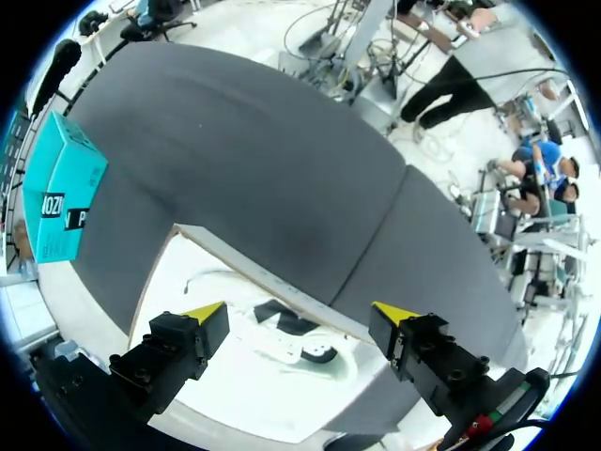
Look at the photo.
Which one's further back, point <448, 293> or point <243, 342>? point <448, 293>
How much distance separates the camera from point <338, 117> (centimetres)? 35.4
Need to know if point <355, 143> is further from the camera than point <448, 123>. no
In this photo, does point <348, 131> lie less than 20 cm from the point the shot was taken from? no
How far away from the viewer does point <403, 293> sit (centimetres)? 36.3
Work out how far point <348, 131> is from point <243, 342>. I need it in centimetres. 41.4
Taking depth into account, what's the distance between point <448, 293> and point <403, 293> (centimetres)? 16.2
Point <355, 143> is how far from point <448, 123> (centimetres)? 182.8
